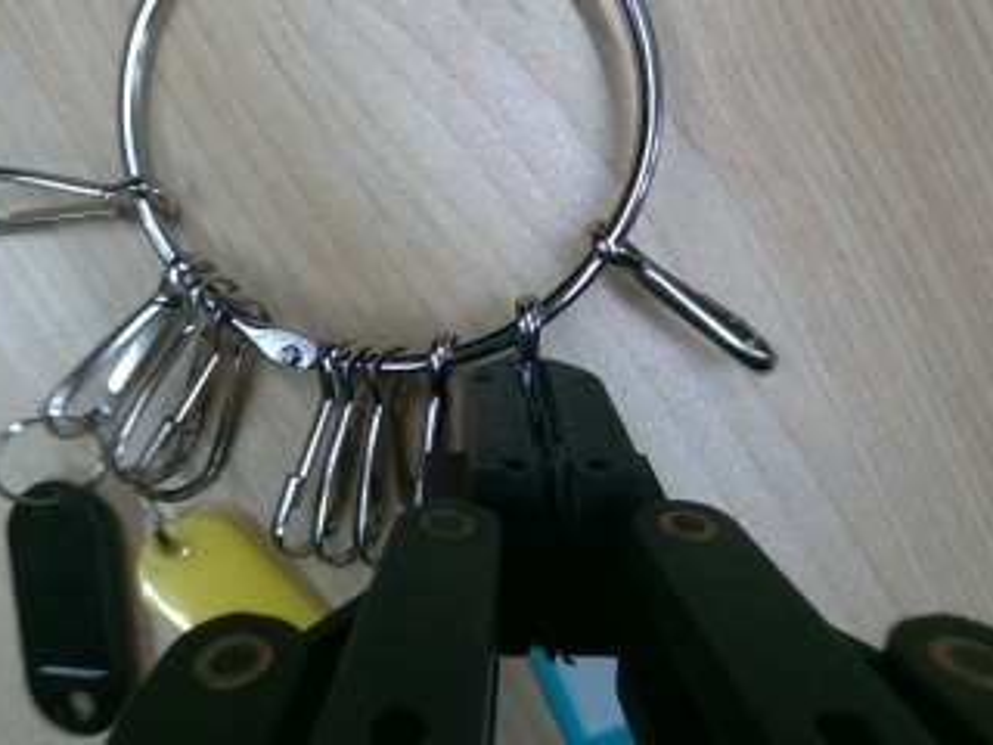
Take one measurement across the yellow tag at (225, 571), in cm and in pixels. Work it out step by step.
Real size ~ 2.7 cm
Edge pixels: (137, 576), (292, 568)
Size in the image = sqrt((292 - 137)**2 + (576 - 568)**2) = 155 px
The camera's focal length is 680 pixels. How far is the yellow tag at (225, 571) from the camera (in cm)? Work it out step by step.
Depth = focal length * real size / size in the image = 680 * 2.7 / 155 = 11.8 cm
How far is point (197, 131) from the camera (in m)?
0.114
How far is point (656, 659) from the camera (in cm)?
6.7
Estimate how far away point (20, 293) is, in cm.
11.6
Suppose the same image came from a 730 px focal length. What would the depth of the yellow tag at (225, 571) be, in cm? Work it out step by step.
Depth = focal length * real size / size in the image = 730 * 2.7 / 155 = 12.7 cm
